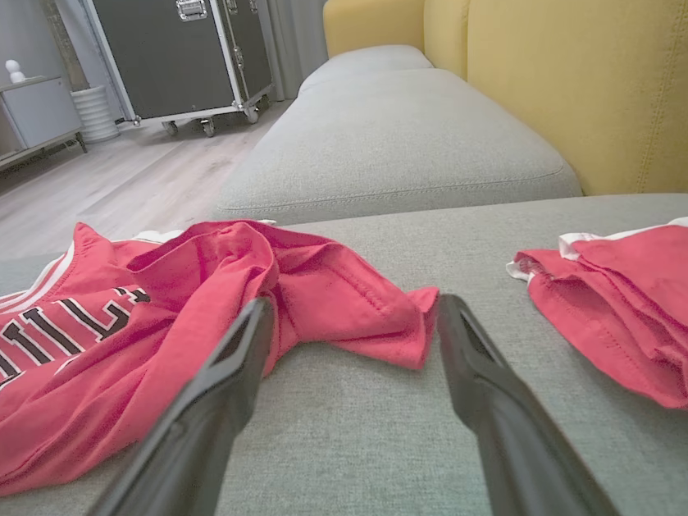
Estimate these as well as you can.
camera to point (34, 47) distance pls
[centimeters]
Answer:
About 278.6 cm from the camera.
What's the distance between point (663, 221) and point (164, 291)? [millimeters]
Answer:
approx 403 mm
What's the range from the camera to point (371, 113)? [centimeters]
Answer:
Depth: 84.1 cm.
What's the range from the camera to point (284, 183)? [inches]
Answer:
Somewhere near 24.3 in.
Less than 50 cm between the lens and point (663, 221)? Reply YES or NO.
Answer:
YES.
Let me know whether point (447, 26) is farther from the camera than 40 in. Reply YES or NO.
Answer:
YES.
